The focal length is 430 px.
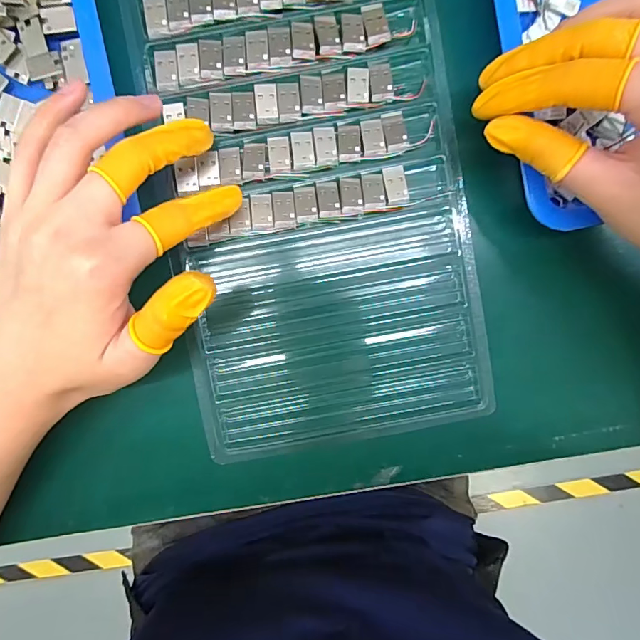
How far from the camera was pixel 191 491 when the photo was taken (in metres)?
0.255

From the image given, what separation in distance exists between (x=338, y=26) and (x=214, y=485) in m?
0.266

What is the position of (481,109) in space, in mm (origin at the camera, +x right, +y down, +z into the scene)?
(77, -101, 211)

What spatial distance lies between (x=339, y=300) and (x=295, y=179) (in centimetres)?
7.4

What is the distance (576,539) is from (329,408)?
3.760ft

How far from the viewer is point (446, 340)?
25.5 cm

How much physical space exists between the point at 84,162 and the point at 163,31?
0.104 m

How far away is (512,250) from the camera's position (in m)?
0.256

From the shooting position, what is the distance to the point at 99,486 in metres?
0.245

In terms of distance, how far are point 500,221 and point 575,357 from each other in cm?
9.5

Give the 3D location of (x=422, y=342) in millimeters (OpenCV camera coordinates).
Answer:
(59, 13, 258)

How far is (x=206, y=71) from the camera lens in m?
0.223

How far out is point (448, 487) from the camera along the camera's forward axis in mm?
446

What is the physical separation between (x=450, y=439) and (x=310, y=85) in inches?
8.43

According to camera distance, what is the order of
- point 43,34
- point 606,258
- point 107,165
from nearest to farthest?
point 107,165
point 43,34
point 606,258

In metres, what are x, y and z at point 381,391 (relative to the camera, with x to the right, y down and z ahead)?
(0.036, 0.042, 0.262)

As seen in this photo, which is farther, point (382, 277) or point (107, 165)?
point (382, 277)

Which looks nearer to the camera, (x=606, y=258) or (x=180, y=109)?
(x=180, y=109)

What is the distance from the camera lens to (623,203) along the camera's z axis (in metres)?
0.191

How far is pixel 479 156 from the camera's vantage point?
9.62 inches

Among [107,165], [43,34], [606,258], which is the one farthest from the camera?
[606,258]

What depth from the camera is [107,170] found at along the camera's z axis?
0.549 feet

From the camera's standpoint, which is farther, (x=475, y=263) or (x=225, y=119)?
(x=475, y=263)
